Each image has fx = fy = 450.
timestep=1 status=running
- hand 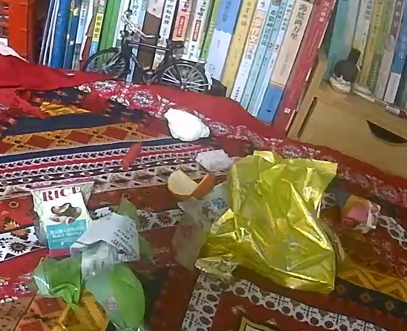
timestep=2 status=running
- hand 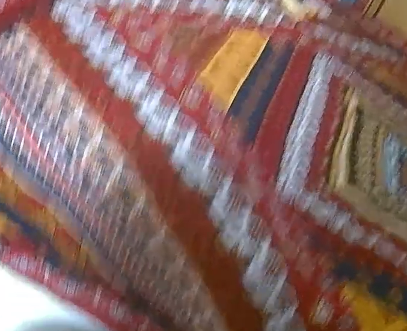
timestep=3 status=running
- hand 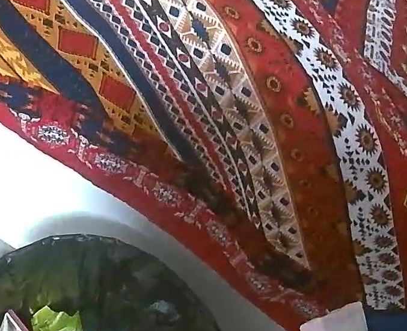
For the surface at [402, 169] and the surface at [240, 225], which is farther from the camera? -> the surface at [240, 225]
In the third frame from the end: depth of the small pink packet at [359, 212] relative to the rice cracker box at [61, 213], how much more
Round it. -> 13 centimeters
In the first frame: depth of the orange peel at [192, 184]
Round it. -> 48 centimeters
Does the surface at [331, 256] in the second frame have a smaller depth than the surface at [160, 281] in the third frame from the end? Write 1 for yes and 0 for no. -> 1
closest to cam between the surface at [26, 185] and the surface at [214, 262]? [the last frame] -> the surface at [214, 262]
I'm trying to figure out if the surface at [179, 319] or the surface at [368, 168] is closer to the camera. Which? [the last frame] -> the surface at [368, 168]
